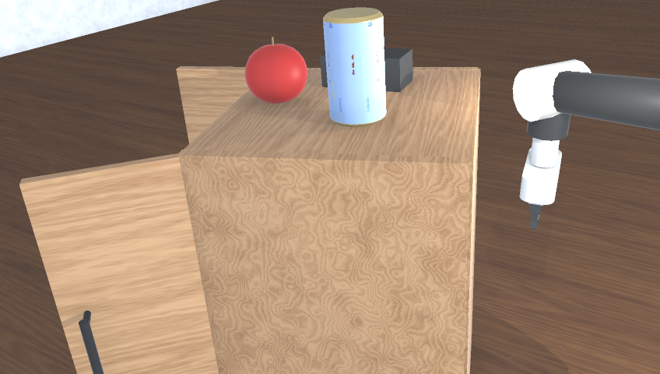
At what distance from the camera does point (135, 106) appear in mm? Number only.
2453

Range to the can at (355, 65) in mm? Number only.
698

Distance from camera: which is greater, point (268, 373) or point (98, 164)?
point (98, 164)

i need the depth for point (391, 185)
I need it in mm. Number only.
650

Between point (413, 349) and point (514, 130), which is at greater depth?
point (514, 130)

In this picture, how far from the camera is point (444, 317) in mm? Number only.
705

